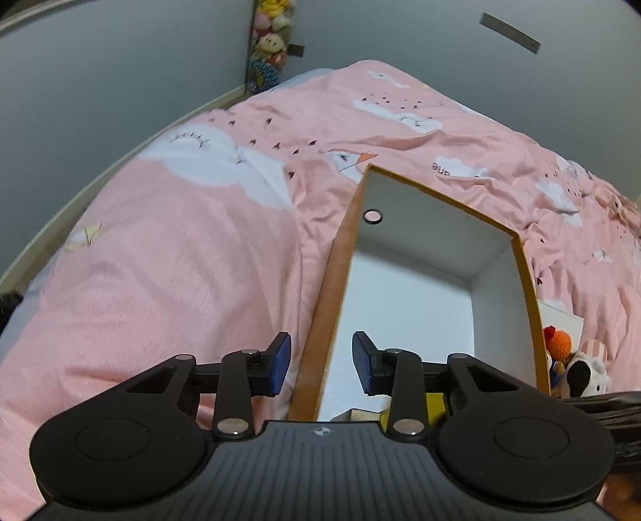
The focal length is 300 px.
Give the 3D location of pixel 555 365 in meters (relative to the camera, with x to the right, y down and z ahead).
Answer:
(0.289, 0.120, 0.274)

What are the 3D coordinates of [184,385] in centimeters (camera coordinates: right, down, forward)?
(-4.0, 3.4, 7.4)

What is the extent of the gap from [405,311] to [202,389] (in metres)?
0.279

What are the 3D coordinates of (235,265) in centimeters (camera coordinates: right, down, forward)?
(-6.4, -0.3, 21.0)

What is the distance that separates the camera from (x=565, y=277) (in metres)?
0.357

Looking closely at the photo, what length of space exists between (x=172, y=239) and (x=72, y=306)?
82mm

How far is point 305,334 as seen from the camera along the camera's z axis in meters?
0.287

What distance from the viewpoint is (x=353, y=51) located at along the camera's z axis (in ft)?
4.384

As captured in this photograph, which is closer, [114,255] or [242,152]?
[114,255]

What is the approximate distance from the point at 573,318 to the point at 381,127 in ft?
1.588

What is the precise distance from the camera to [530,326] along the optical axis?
9.69 inches

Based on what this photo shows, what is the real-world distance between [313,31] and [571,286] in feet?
5.741

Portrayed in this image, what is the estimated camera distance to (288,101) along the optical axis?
1.709ft

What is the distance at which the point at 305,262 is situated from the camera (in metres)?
0.335

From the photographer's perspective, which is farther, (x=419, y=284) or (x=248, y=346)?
(x=419, y=284)

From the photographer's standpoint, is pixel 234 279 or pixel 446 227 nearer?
pixel 234 279

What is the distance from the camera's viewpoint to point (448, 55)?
1.158 metres

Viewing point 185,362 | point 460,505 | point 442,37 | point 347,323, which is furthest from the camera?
point 442,37

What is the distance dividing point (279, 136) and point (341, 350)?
0.368m

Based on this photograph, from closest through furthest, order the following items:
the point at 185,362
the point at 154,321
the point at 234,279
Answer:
the point at 185,362 < the point at 154,321 < the point at 234,279

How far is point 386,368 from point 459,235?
0.282 metres

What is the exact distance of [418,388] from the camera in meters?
0.075

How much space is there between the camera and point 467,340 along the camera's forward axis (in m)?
0.330
